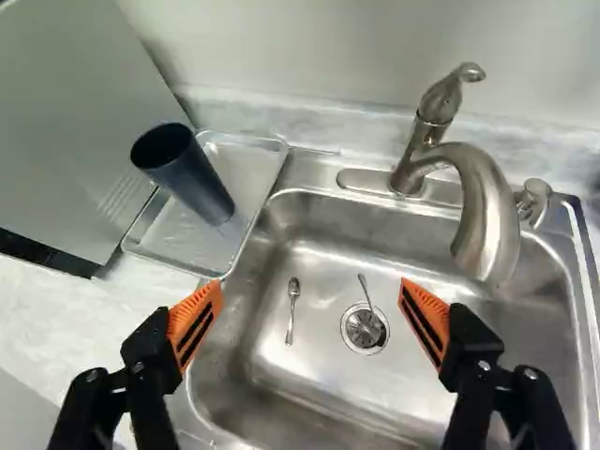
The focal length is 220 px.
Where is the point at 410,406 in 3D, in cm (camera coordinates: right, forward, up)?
(20.4, 44.3, -34.6)

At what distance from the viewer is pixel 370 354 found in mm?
498

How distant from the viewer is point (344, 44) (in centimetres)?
34.6

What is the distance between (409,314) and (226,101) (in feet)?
1.72

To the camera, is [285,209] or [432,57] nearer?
[432,57]

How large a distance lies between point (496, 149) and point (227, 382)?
634 millimetres

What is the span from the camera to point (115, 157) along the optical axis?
1.208ft

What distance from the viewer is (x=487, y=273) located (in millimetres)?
184

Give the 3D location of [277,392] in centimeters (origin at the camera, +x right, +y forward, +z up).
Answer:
(-6.4, 45.6, -32.4)

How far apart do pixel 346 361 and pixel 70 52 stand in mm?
692

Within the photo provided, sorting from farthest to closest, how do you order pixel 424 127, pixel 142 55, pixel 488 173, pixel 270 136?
1. pixel 270 136
2. pixel 142 55
3. pixel 424 127
4. pixel 488 173

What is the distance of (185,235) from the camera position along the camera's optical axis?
0.43 metres

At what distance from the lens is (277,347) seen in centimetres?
51.3

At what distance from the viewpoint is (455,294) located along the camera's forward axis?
1.706 feet

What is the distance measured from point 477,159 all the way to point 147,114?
511 mm

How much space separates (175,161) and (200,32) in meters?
0.28

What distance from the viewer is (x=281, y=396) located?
1.474ft

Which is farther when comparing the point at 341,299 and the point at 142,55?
the point at 341,299

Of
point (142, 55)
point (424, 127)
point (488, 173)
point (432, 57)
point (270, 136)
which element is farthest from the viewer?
point (270, 136)

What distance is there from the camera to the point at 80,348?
1.202 ft

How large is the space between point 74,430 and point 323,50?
48.1cm

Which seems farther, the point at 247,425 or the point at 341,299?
the point at 341,299

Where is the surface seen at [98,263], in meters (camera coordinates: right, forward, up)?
(-0.358, 0.379, -0.052)
